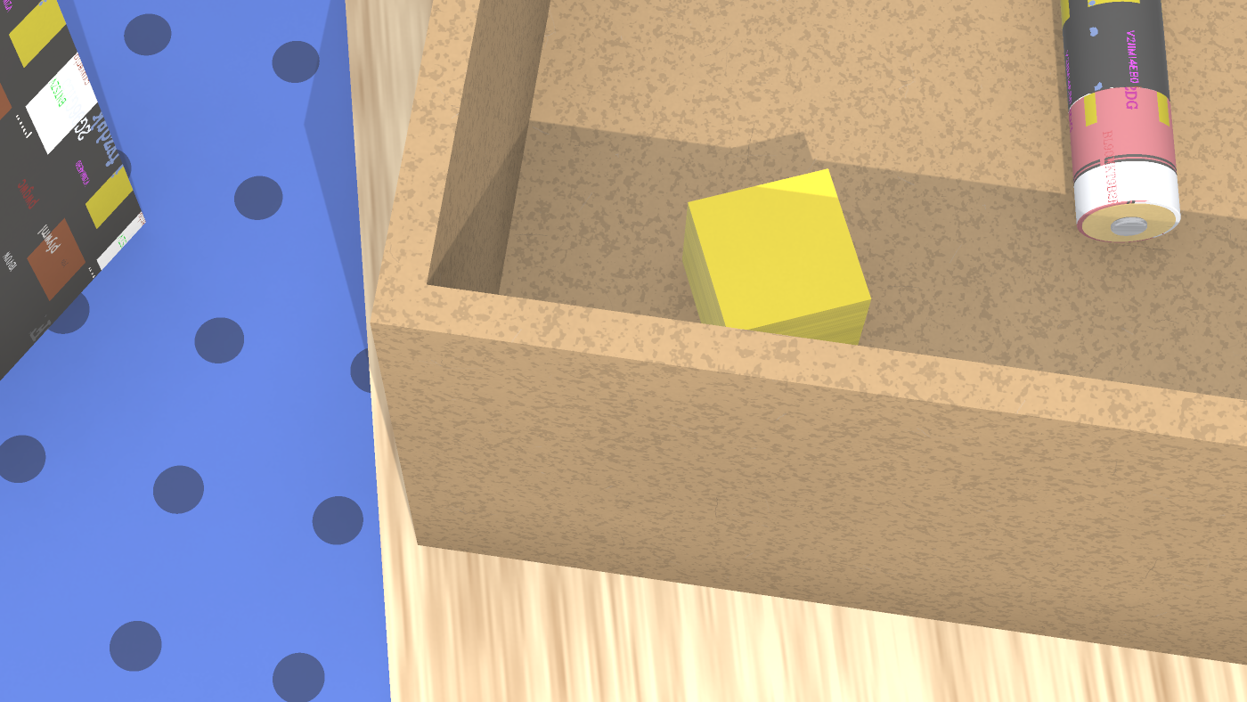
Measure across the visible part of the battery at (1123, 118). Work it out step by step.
True size ≈ 2.0 cm
Edges: (1069, 123), (1170, 115)
Size in pixels = √((1170 − 1069)² + (123 − 115)²) = 101 px
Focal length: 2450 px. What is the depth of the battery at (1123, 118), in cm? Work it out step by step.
Depth = focal length × true size ÷ size in pixels = 2450 × 2.0 ÷ 101 = 48.5 cm
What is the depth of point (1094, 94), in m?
0.51
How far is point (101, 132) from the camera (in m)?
0.47
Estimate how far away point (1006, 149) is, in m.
0.52
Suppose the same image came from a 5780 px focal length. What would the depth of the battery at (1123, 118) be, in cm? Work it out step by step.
Depth = focal length × true size ÷ size in pixels = 5780 × 2.0 ÷ 101 = 114.5 cm
